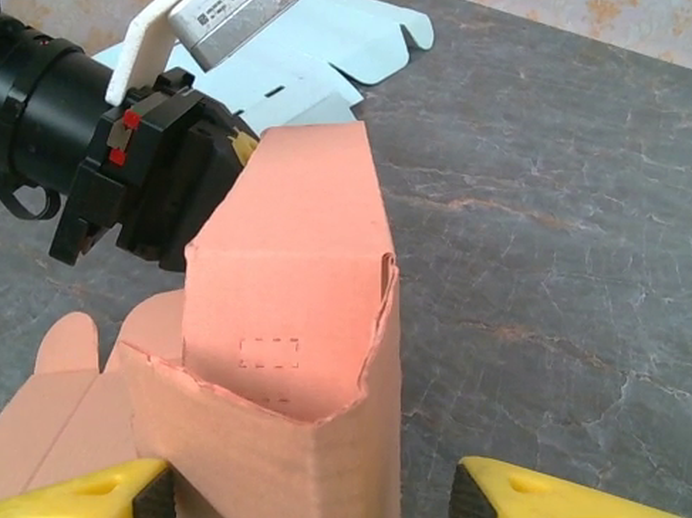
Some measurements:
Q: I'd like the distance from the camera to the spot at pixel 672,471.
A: Roughly 25.5 cm from the viewpoint.
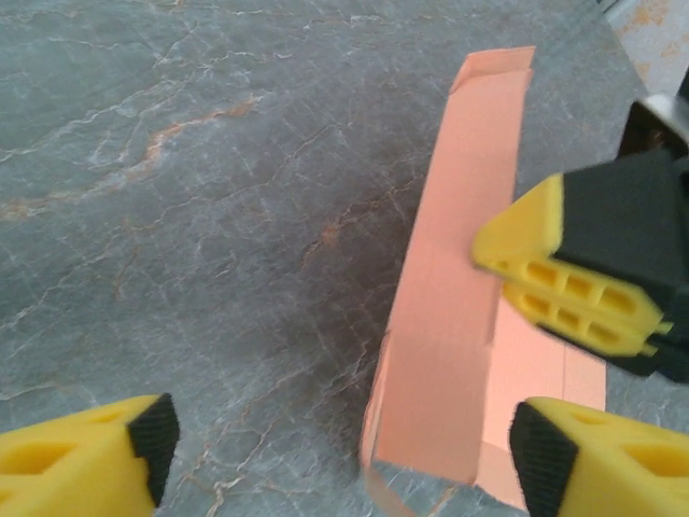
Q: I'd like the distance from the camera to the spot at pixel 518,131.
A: Roughly 20.3 cm from the viewpoint.
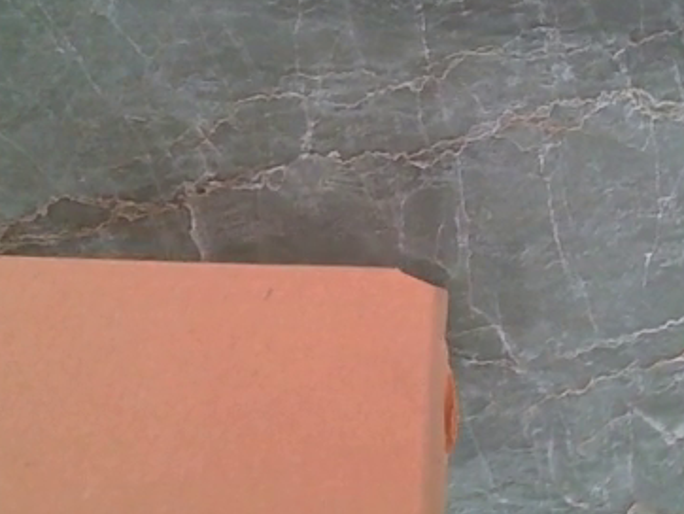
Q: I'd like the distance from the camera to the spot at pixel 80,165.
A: Roughly 20.2 cm from the viewpoint.
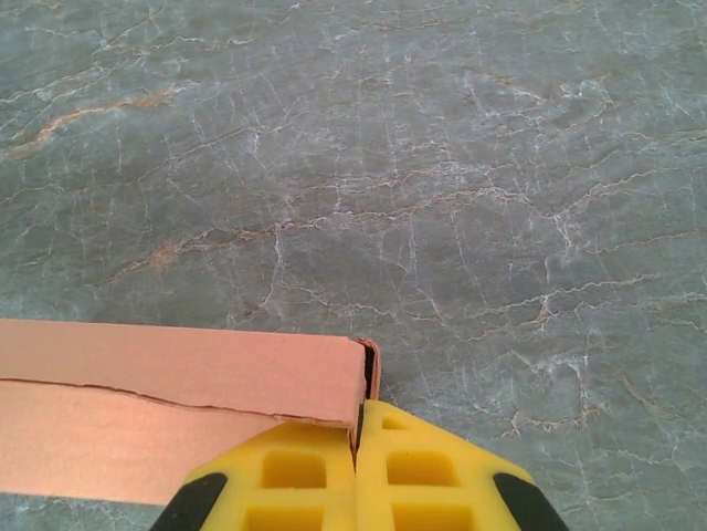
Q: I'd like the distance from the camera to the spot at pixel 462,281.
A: Roughly 21.6 cm from the viewpoint.
